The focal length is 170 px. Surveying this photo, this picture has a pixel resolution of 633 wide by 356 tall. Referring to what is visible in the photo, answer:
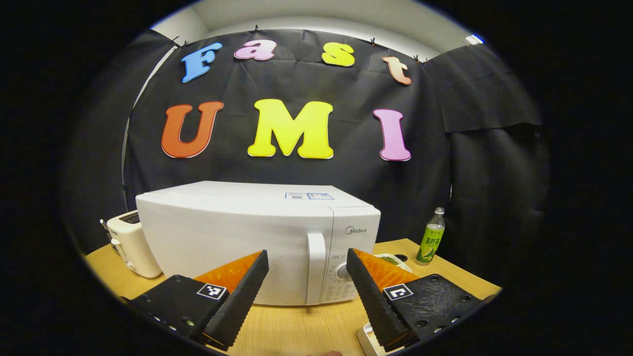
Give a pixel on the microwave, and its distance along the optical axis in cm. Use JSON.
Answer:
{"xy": [252, 241], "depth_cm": 19.0}

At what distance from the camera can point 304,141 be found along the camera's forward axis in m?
0.661

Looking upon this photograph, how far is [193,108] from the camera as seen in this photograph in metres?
0.539

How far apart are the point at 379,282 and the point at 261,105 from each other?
74.2cm

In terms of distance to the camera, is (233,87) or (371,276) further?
(233,87)

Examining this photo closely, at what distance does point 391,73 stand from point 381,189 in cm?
79.2

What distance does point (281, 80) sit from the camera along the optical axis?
632 mm

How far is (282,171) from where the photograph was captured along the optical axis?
64.5cm

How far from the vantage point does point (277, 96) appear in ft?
2.079

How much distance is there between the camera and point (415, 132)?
746 millimetres

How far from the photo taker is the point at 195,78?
0.521 metres

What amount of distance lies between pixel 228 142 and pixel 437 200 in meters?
1.124

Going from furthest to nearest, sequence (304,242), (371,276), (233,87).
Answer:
(233,87)
(304,242)
(371,276)

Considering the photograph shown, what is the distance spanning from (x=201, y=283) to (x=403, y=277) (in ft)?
0.431

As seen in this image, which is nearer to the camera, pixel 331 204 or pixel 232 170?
pixel 331 204

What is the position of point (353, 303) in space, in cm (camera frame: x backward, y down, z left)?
(-24.6, 30.0, -8.1)

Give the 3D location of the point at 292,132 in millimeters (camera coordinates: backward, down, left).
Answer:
(-653, -216, 97)

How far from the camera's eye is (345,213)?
8.59 inches
